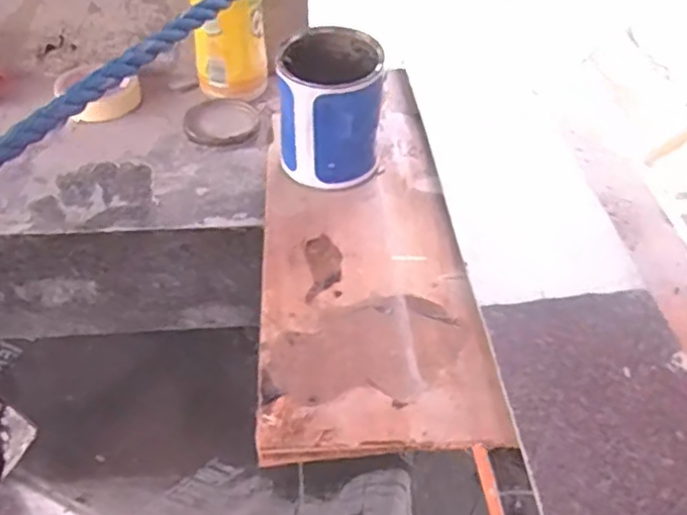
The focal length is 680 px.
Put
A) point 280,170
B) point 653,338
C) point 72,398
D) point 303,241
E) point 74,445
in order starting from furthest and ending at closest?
point 74,445
point 72,398
point 280,170
point 303,241
point 653,338

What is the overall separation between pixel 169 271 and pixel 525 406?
1.290 ft

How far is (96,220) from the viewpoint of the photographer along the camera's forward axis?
26.31 inches

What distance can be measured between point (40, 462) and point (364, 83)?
0.858 metres

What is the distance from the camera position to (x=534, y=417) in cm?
46.1

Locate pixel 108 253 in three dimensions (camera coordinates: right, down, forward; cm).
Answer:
(-23.4, -0.4, 67.5)

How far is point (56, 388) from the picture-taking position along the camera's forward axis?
3.121 ft

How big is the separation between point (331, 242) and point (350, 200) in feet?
0.239

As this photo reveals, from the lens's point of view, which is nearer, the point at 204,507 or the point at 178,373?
the point at 178,373

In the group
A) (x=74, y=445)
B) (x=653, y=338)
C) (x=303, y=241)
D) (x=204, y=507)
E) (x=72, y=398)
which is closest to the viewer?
(x=653, y=338)

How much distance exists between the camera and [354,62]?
0.683 meters

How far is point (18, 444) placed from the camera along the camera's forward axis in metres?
0.308

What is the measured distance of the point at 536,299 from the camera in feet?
1.780

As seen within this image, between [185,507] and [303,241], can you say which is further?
[185,507]

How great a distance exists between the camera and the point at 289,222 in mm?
645

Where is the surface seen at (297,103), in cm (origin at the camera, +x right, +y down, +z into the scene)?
(-4.1, -13.7, 60.1)

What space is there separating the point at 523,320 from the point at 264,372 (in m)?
0.204

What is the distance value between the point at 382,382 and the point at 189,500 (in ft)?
2.741

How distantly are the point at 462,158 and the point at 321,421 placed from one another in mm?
338

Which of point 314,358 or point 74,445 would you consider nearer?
point 314,358

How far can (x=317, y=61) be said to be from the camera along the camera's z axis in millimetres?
672

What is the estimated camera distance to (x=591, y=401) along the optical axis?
1.548 ft

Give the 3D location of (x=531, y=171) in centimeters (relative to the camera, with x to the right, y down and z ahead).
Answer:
(19.2, -8.8, 69.0)
